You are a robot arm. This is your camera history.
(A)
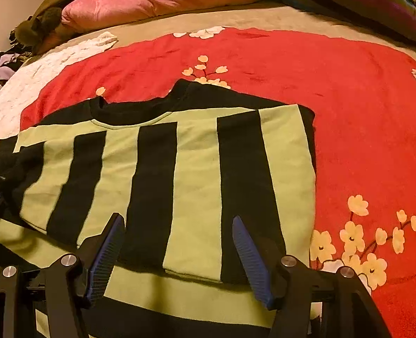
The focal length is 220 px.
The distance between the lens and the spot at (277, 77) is 26.3 centimeters.
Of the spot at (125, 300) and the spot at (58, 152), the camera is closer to the spot at (125, 300).
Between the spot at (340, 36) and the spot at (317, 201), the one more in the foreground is the spot at (317, 201).
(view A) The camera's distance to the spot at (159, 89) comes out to 28.4 centimeters.
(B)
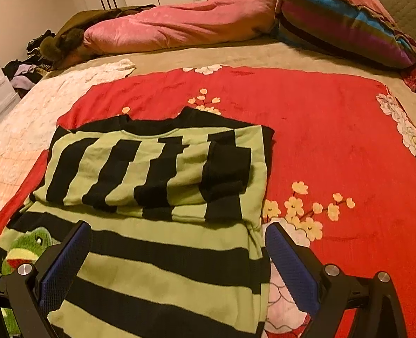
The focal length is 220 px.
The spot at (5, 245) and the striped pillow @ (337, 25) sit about 96.3 centimeters from each other.
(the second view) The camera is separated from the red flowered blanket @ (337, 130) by 33.2 centimeters.
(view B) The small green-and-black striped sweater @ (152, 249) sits 23.1 centimeters from the camera.
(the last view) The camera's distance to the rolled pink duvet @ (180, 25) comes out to 66.3 centimeters.
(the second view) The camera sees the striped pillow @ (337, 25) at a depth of 45.7 centimeters.
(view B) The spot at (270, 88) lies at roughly 43.1 centimeters from the camera.
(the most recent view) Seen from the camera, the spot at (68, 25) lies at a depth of 74.3 centimeters.
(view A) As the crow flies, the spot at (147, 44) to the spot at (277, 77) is 27.2 centimeters.
